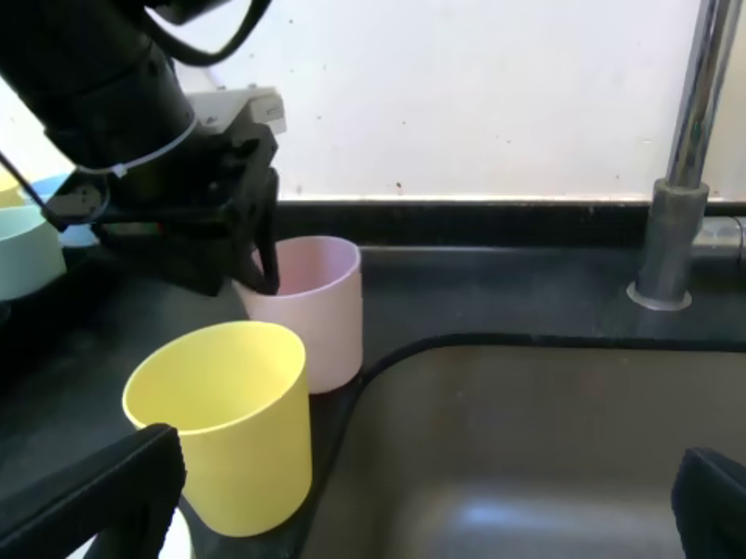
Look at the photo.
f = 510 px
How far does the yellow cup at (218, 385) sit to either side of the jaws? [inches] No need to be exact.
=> left: 4 in
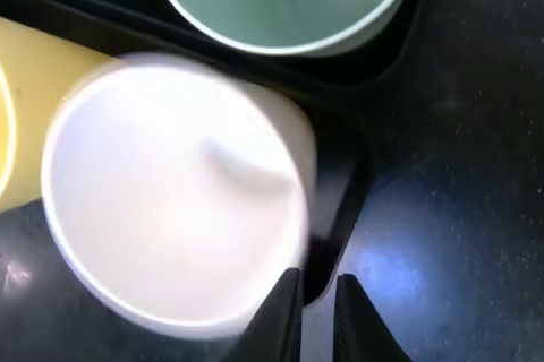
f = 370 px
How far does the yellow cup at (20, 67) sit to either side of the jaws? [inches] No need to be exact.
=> left: 4 in
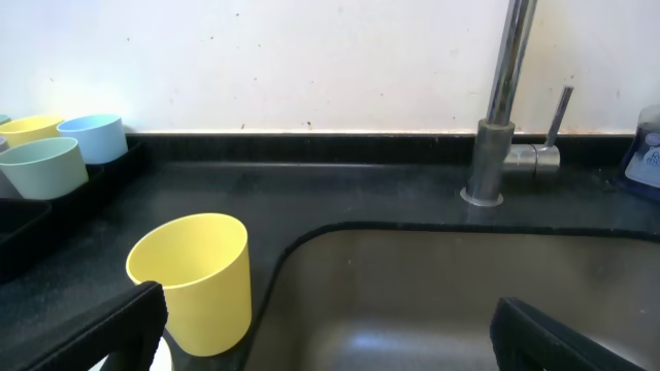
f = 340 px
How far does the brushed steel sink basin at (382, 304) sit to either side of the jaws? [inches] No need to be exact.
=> right: 2 in
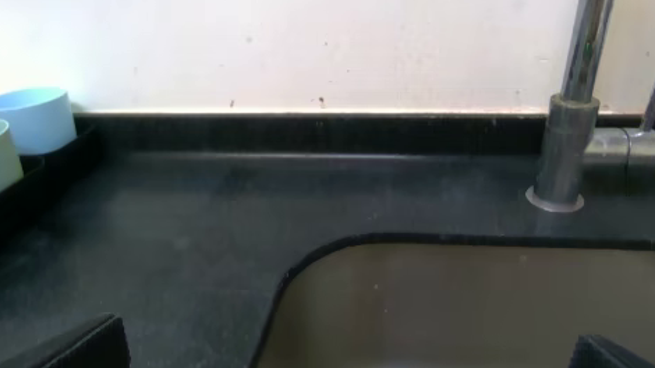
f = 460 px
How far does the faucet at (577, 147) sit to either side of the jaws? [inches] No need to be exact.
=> right: 7 in
